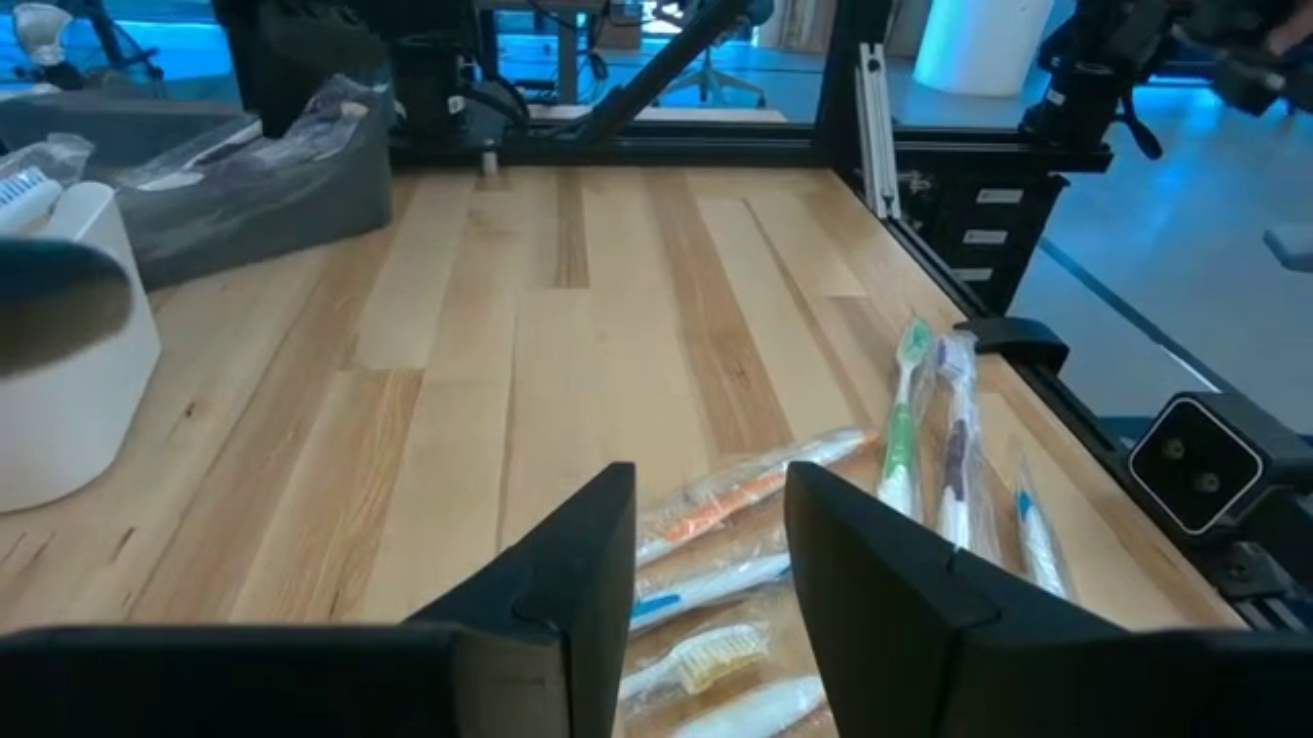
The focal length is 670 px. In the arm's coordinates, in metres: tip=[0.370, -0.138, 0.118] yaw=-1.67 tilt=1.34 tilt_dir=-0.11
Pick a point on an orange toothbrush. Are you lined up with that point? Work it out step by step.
Orange toothbrush: pixel (749, 499)
Spot straight below the gripper: below the image
Error right in the image ≈ 0.032 m
Error up in the image ≈ 0.124 m
Image right, in the arm's axes = (cos(yaw), sin(yaw)) = (cos(-1.67), sin(-1.67)) = (-0.099, -0.995)
Image up, in the arm's axes = (-sin(yaw), cos(yaw)) = (0.995, -0.099)
Move = error right · image right + error up · image up = 0.032 · (-0.099, -0.995) + 0.124 · (0.995, -0.099) = (0.120, -0.044) m
Goal = tip + move = (0.370, -0.138) + (0.120, -0.044) = (0.490, -0.182) m
Length of the move = √(0.120² + (-0.044)²) = 0.128 m
Lined up (within 0.02 m)? 0.128 ≥ 0.02, so no
